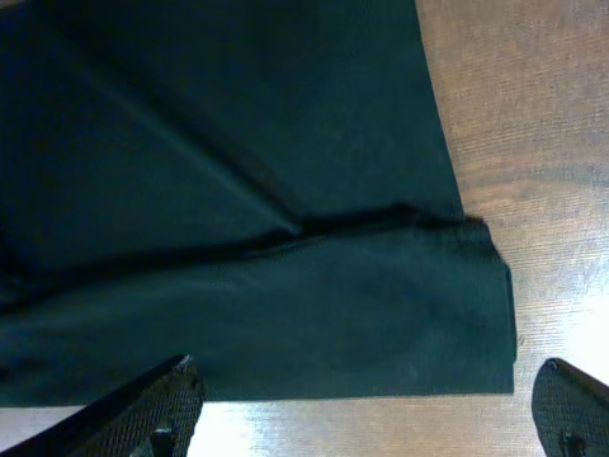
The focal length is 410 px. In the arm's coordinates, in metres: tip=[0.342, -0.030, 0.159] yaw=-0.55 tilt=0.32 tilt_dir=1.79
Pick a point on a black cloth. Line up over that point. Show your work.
Black cloth: at (151, 107)
Going straight down, the gripper lands at: (429, 231)
Gap right in the image ~ -0.195 m
Gap up in the image ~ 0.079 m
Image right, in the arm's axes = (cos(yaw), sin(yaw)) = (cos(-0.55), sin(-0.55)) = (0.853, -0.523)
Image up, in the arm's axes = (-sin(yaw), cos(yaw)) = (0.523, 0.853)
Move = gap right * image right + gap up * image up = -0.195 * (0.853, -0.523) + 0.079 * (0.523, 0.853) = (-0.125, 0.169) m
Target = tip + move = (0.342, -0.030) + (-0.125, 0.169) = (0.217, 0.139) m
Length of the move = sqrt((-0.125)**2 + 0.169**2) = 0.210 m
Lined up to begin with (within 0.02 m)? 0.210 >= 0.02, so no
